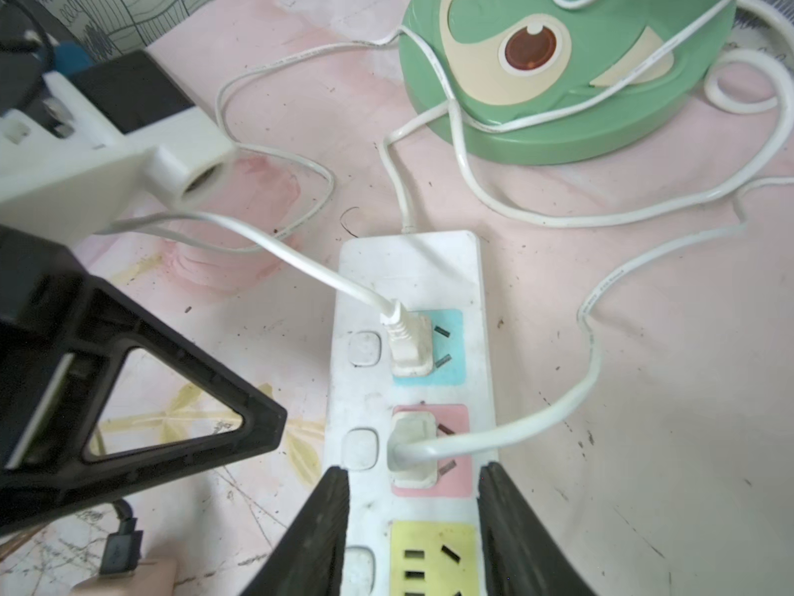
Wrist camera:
Q: Hey, is the power strip @ (422, 269) at most 1.7 inches away from the gripper's fingertips if you measure in a straight line?
(A) Yes (B) No
A: (B) No
Q: Is the straight-line distance from the robot's fingertips to the white plug @ (409, 328) at most 1 inch?
(A) Yes (B) No
A: (B) No
